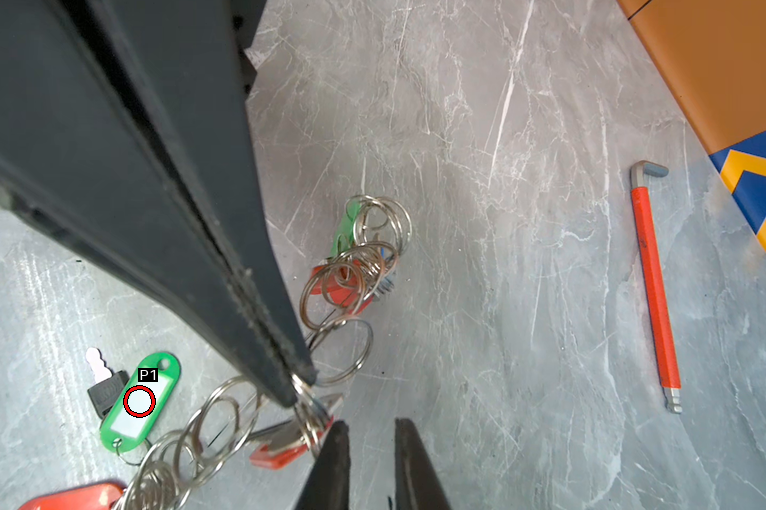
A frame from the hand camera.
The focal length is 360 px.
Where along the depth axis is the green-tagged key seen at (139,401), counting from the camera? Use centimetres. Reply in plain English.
Maybe 20 centimetres.
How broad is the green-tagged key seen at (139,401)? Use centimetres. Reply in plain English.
2 centimetres
